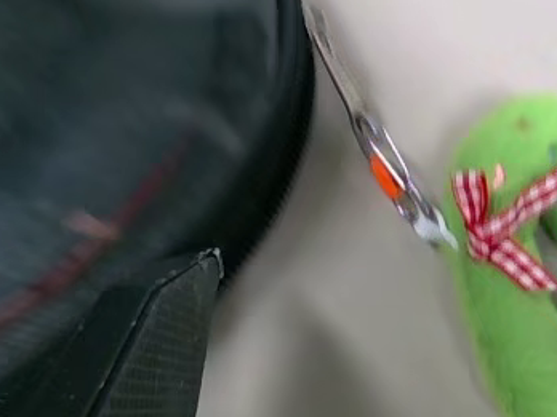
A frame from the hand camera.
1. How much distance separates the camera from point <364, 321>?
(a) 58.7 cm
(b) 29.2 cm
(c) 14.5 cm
(c) 14.5 cm
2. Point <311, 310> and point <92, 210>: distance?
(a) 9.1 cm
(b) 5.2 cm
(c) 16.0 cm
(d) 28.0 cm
(b) 5.2 cm
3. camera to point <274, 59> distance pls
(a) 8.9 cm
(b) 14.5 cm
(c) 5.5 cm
(b) 14.5 cm
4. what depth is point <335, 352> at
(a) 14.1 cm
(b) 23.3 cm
(a) 14.1 cm
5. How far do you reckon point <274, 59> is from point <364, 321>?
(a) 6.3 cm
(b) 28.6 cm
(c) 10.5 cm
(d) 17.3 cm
(a) 6.3 cm
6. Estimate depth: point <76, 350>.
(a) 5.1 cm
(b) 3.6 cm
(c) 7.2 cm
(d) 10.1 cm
(c) 7.2 cm
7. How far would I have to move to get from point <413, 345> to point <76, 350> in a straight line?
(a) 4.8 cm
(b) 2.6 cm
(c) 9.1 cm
(c) 9.1 cm
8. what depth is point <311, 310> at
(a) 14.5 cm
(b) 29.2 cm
(a) 14.5 cm
